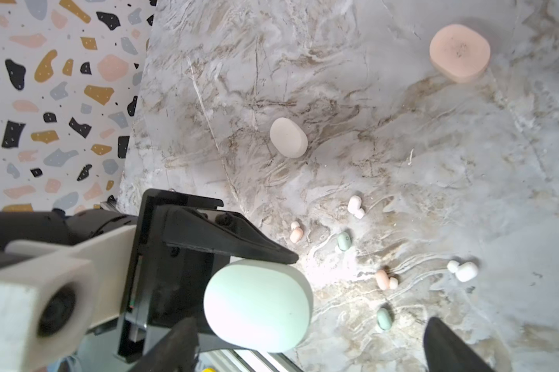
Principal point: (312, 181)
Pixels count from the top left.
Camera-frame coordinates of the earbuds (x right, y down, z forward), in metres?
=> 0.087, 0.104, 0.305
